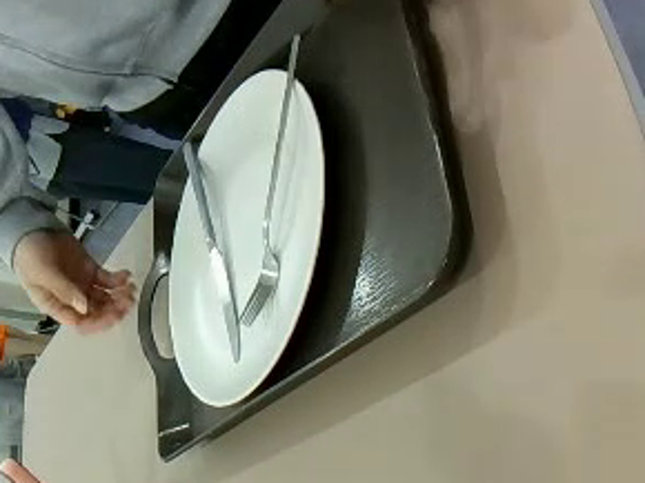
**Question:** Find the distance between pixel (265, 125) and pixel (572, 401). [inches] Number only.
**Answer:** 13.8

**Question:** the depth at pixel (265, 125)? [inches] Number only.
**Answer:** 24.1

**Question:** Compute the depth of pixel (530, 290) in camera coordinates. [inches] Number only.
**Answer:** 14.7

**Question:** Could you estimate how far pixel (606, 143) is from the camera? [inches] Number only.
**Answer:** 13.7

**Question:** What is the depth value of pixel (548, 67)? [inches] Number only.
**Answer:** 15.3

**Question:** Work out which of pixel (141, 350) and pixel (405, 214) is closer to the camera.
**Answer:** pixel (405, 214)

